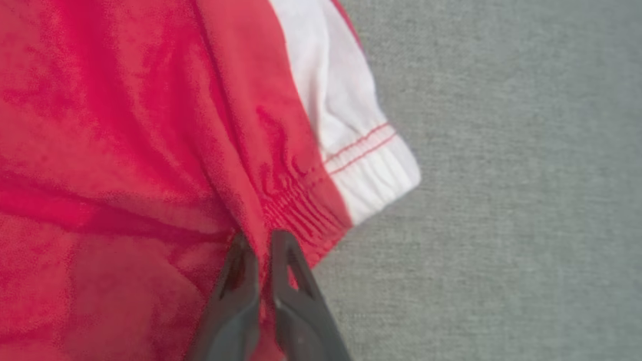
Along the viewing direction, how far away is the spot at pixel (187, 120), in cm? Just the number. 9.1
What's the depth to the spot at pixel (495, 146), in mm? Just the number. 130
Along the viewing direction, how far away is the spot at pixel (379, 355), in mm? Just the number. 103
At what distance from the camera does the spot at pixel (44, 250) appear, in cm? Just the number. 8.1
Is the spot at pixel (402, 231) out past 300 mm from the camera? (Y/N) N
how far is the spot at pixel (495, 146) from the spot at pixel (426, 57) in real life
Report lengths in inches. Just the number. 1.4
